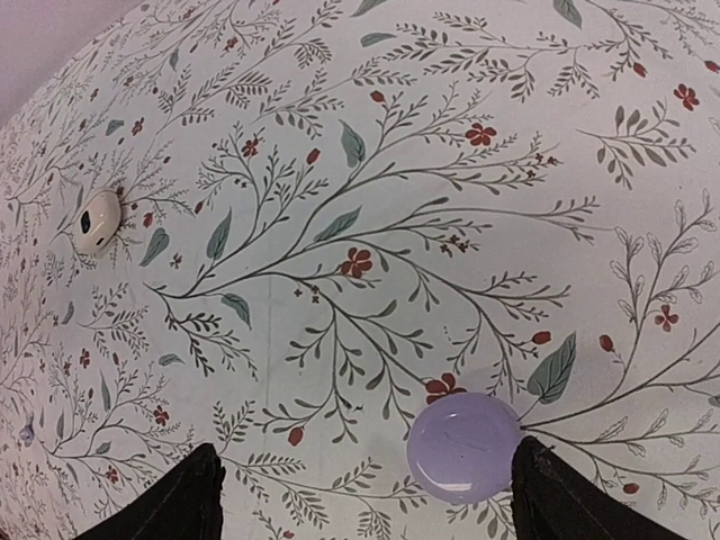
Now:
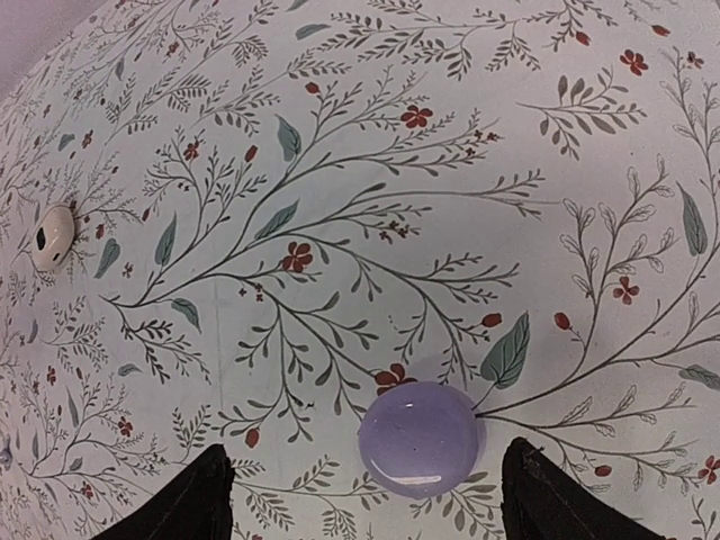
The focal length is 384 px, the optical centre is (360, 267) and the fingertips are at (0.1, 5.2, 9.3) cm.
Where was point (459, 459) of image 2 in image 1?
[502, 469]
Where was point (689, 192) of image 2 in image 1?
out of view
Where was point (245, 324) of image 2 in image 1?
[299, 324]
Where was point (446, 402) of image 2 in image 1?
[493, 413]
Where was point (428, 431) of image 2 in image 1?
[474, 440]
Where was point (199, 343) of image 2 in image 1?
[248, 339]
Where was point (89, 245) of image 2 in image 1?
[135, 233]
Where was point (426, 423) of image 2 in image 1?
[473, 432]
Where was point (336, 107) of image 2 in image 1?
[402, 118]
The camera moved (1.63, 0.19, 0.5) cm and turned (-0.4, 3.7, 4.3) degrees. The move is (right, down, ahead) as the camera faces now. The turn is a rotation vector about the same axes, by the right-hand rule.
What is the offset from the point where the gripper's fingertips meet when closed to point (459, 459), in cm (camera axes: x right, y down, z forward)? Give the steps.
In image 1: (502, 469)
Lens distortion: too large to triangulate
Estimated depth ~ 13.3 cm
Right of the camera ~ 3.8 cm
Down from the camera ~ 7.4 cm
From the fingertips = (right, down, depth) - fingertips = (3.8, 7.4, 13.3) - (0.1, 5.2, 9.3) = (3.7, 2.2, 4.0) cm
Would the fingertips close on that exact spot? no
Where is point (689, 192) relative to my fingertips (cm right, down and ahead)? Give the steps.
In image 1: out of view, so can't triangulate
Estimated depth ~ 13.3 cm
Right of the camera ~ 15.5 cm
Down from the camera ~ -3.5 cm
From the fingertips = (right, down, depth) - fingertips = (15.5, -3.5, 13.3) - (0.1, 5.2, 9.3) = (15.4, -8.7, 4.0) cm
Would the fingertips close on that exact spot? no
